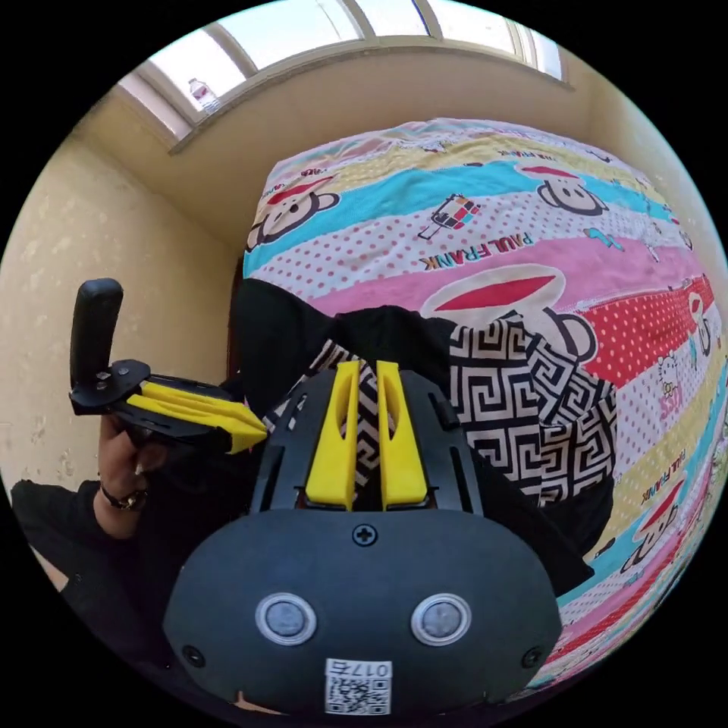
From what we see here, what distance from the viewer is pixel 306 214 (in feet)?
0.984

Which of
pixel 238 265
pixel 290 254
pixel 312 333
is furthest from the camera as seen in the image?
pixel 238 265

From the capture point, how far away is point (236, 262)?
1109 millimetres

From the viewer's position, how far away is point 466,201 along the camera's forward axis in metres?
0.234

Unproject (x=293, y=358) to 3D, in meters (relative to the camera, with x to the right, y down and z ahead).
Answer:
(-0.073, -0.013, 0.218)

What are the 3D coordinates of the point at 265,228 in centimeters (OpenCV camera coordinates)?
(-17.9, -26.5, 32.1)

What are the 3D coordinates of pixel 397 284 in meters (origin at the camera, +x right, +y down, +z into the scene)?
(0.042, -0.098, 0.229)

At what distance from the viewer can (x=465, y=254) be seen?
223 mm

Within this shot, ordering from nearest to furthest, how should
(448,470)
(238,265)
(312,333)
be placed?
(448,470), (312,333), (238,265)

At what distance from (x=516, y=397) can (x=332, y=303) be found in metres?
0.215

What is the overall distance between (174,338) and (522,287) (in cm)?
112.8

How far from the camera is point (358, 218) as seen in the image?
0.269 m

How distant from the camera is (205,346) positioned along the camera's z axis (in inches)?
34.57

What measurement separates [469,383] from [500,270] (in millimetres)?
156

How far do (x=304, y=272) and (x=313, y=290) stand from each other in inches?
1.53

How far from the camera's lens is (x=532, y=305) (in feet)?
0.616

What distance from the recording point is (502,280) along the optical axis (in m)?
0.204

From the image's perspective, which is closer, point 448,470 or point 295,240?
point 448,470

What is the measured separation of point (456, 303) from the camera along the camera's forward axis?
20.8 centimetres

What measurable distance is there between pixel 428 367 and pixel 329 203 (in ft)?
1.066

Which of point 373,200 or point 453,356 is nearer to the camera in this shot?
point 453,356

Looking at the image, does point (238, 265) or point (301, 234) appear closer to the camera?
point (301, 234)

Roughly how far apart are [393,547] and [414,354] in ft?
0.523
